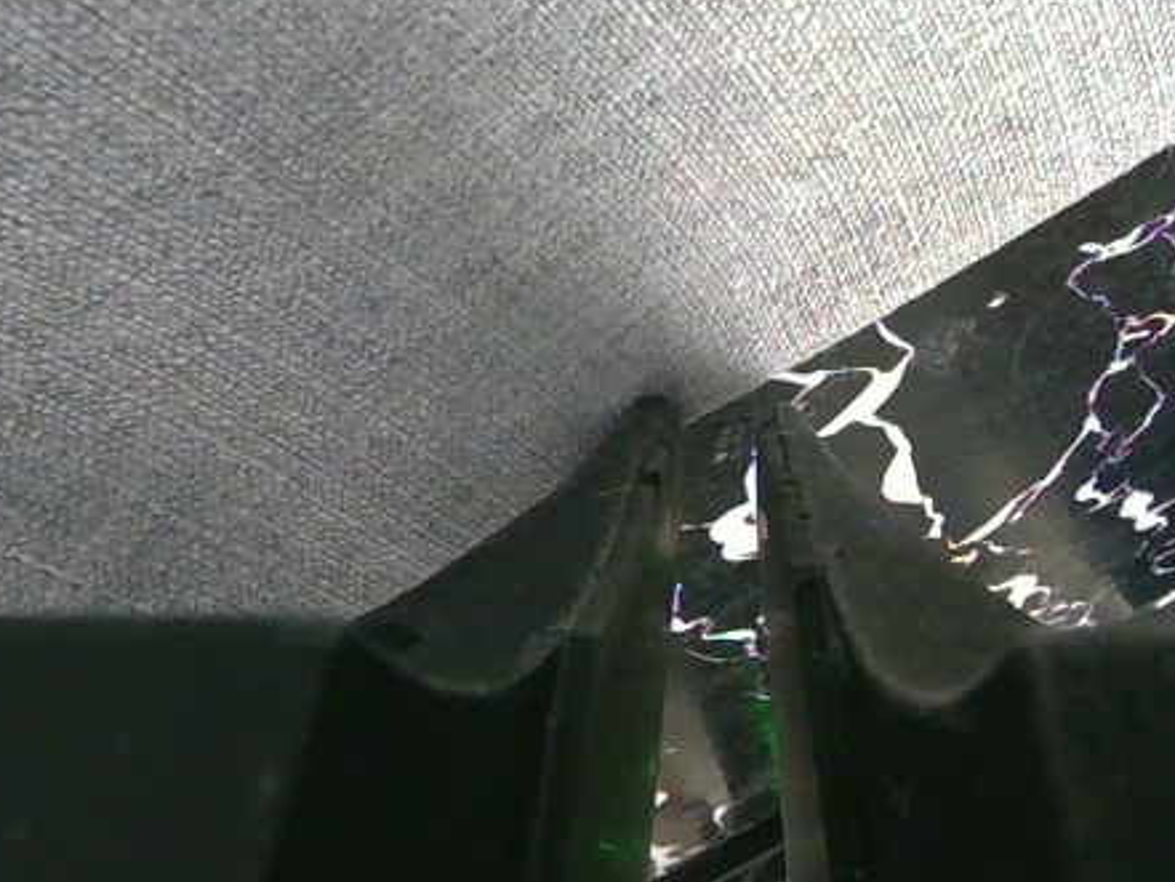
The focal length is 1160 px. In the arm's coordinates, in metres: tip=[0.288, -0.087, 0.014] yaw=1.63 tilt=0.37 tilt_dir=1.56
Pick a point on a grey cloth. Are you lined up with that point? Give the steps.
Grey cloth: at (353, 38)
Spot straight below the gripper: (708, 410)
Gap right in the image ≈ -0.028 m
Gap up in the image ≈ 0.069 m
Image right, in the arm's axes = (cos(yaw), sin(yaw)) = (cos(1.63), sin(1.63)) = (-0.059, 0.998)
Image up, in the arm's axes = (-sin(yaw), cos(yaw)) = (-0.998, -0.059)
Move = gap right × image right + gap up × image up = -0.028 × (-0.059, 0.998) + 0.069 × (-0.998, -0.059) = (-0.067, -0.032) m
Goal = tip + move = (0.288, -0.087) + (-0.067, -0.032) = (0.221, -0.119) m
Distance to move = √((-0.067)² + (-0.032)²) = 0.074 m
Lined up (within 0.02 m)? 0.074 ≥ 0.02, so no
